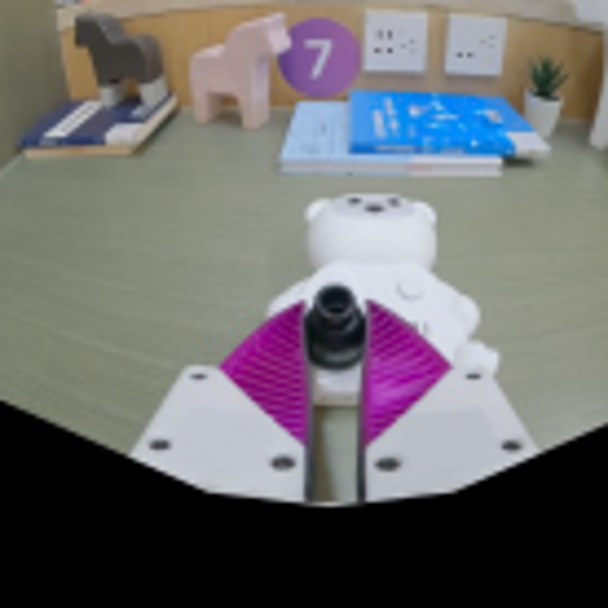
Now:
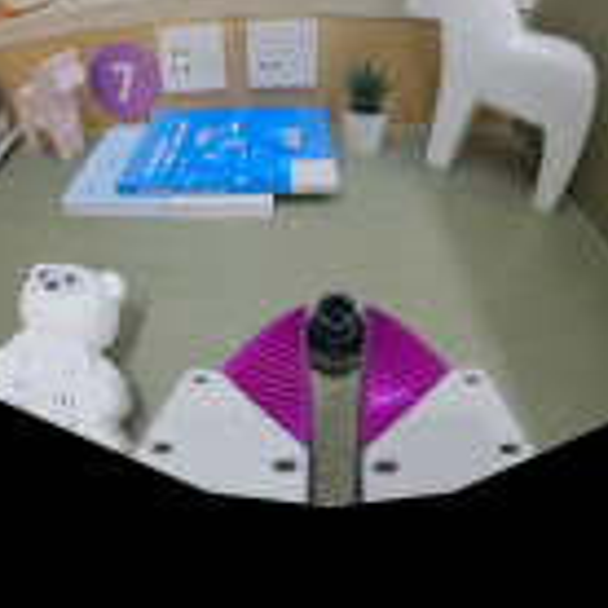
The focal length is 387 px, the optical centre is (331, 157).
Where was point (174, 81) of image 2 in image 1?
[375, 60]
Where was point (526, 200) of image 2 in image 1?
out of view
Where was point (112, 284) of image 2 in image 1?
[426, 211]
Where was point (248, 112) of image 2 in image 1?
[442, 95]
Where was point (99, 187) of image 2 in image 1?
[321, 147]
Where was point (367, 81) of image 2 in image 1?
[548, 72]
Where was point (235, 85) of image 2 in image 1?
[432, 70]
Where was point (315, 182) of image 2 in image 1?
[533, 148]
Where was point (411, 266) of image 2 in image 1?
out of view
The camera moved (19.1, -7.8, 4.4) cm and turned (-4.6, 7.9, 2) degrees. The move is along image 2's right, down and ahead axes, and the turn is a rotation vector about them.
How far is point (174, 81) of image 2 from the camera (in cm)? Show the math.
Match in image 1: (375, 60)
Lens distortion: too large to triangulate
Depth ≈ 47.5 cm
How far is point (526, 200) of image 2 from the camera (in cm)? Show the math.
Match in image 1: out of view, so can't triangulate
Depth ≈ 41.9 cm
